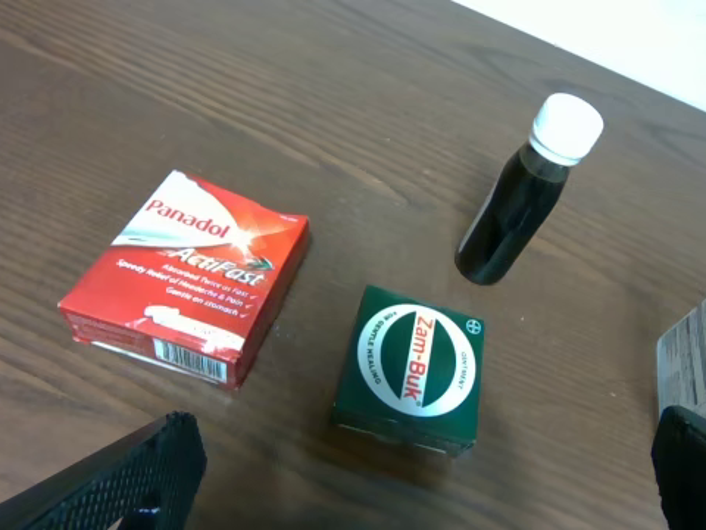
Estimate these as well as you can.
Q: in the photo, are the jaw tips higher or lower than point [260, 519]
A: higher
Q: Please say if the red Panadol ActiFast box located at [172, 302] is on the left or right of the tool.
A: left
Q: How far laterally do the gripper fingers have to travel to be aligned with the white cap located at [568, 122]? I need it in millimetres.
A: right: 70 millimetres
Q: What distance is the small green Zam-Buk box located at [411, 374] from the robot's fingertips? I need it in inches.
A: 4.6 inches
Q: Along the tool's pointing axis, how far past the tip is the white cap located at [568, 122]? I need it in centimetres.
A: 15.4 centimetres
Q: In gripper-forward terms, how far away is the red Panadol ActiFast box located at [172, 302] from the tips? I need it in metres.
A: 0.096 metres
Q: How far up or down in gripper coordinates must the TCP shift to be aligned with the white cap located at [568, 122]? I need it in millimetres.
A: up: 35 millimetres
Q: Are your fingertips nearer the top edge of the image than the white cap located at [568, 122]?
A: no
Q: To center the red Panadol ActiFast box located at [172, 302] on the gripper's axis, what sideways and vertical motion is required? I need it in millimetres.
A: left: 98 millimetres / down: 27 millimetres
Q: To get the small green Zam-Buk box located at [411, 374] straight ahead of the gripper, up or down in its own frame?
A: down
